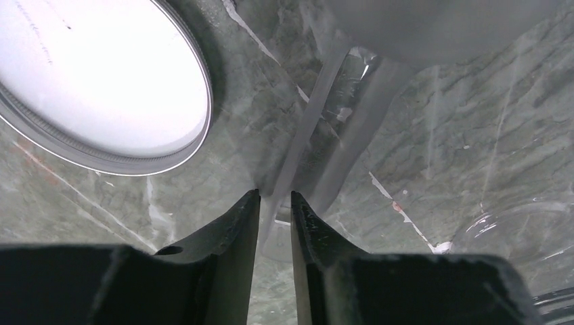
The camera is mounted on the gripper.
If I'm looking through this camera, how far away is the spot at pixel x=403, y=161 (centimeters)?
~13.9 cm
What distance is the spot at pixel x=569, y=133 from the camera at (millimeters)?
~127 mm
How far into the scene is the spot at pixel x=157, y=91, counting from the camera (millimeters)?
~113 mm
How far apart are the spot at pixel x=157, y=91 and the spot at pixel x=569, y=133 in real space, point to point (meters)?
~0.176 m
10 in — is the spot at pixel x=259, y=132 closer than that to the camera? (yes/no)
yes
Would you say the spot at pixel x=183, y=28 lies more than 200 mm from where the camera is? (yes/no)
no
